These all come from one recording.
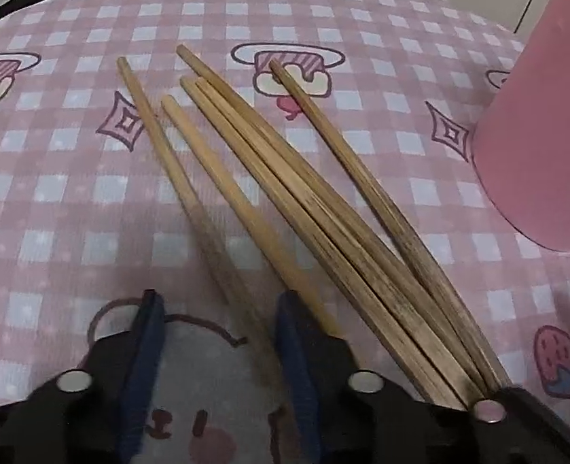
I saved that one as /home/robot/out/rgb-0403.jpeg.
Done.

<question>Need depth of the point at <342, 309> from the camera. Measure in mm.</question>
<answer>133 millimetres</answer>
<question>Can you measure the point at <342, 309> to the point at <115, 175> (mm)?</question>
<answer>94 millimetres</answer>
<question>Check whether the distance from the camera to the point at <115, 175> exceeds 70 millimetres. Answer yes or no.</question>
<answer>yes</answer>
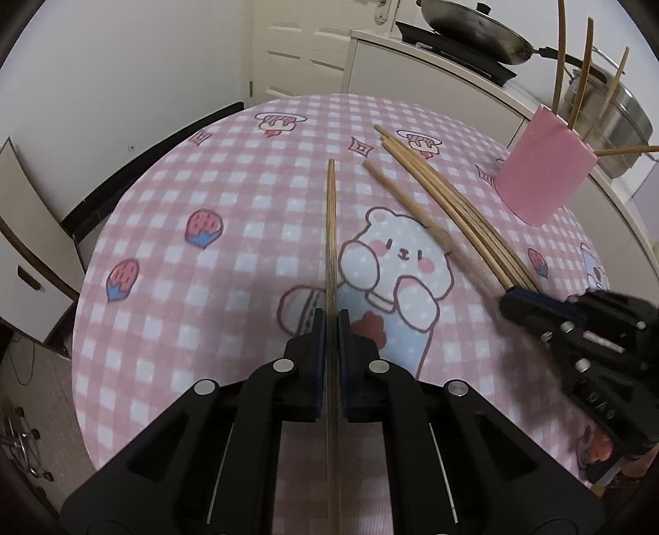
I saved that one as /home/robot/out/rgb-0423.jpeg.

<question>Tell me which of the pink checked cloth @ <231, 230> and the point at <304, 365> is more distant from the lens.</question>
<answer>the pink checked cloth @ <231, 230></answer>
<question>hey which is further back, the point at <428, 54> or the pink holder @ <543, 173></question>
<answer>the point at <428, 54></answer>
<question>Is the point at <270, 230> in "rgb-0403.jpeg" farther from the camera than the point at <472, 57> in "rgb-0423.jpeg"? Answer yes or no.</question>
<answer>no</answer>
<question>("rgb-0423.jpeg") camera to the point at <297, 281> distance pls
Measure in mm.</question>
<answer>139 millimetres</answer>
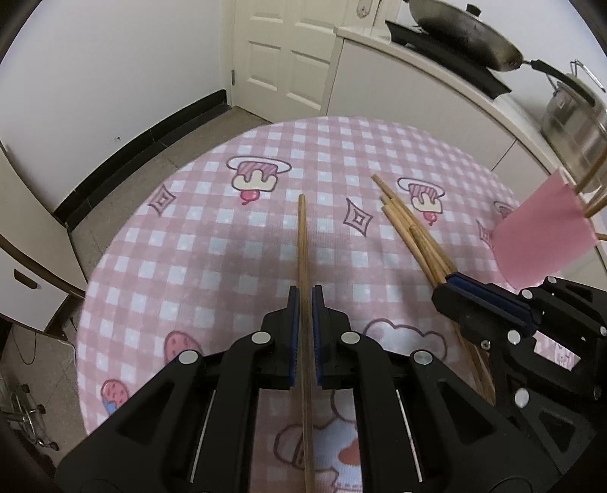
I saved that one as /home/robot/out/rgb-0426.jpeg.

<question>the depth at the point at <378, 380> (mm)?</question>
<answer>56 millimetres</answer>
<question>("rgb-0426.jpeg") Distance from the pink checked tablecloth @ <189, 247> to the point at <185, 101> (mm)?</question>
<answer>1474 millimetres</answer>
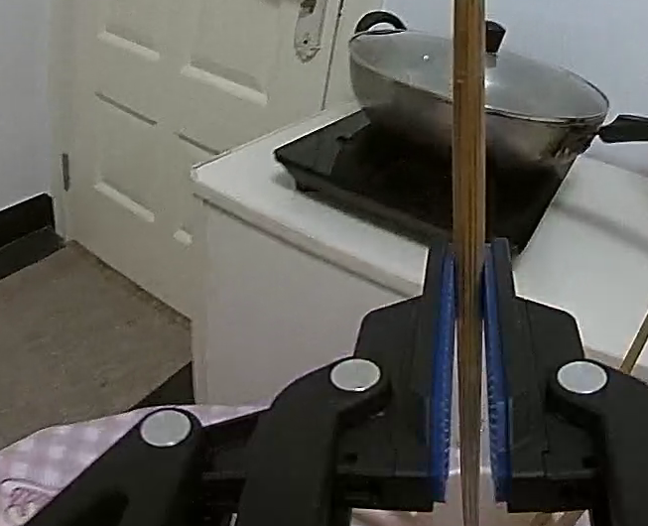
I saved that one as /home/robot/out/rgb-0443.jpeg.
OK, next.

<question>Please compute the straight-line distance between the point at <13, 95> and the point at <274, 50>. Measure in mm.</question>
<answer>866 millimetres</answer>
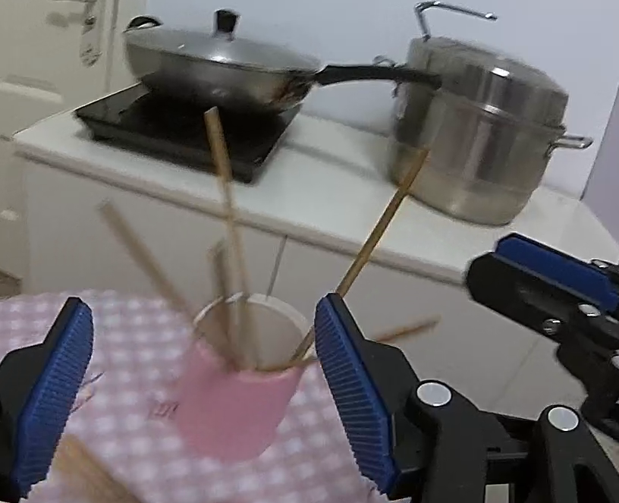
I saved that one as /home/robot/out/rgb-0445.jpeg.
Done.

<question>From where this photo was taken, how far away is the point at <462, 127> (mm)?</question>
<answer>614 millimetres</answer>
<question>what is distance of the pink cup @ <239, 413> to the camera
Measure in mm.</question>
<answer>298 millimetres</answer>
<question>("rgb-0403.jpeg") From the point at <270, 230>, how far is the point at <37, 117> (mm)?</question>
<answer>112 millimetres</answer>
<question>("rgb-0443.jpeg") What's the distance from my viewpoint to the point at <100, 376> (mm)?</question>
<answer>1394 millimetres</answer>
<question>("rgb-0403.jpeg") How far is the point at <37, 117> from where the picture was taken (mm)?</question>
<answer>153 millimetres</answer>
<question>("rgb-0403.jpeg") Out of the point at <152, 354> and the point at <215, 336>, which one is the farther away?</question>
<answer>the point at <215, 336></answer>
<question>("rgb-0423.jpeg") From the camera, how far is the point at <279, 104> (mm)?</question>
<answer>254 millimetres</answer>
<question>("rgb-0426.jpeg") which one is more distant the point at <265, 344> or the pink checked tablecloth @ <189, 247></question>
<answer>the pink checked tablecloth @ <189, 247></answer>
